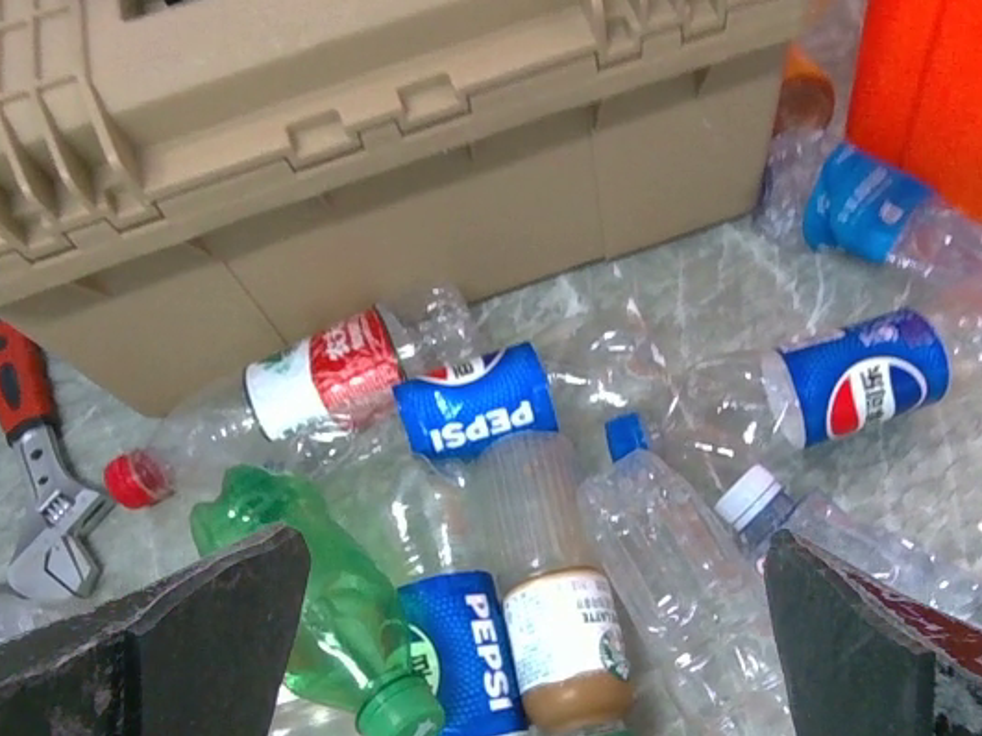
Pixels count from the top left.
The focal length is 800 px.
The sideways direction that takes the gripper away from the green bottle at 346,670 is right.
Since the green bottle at 346,670 won't move, the brown-filled bottle at 559,605 must go to the left in the image to meet it.
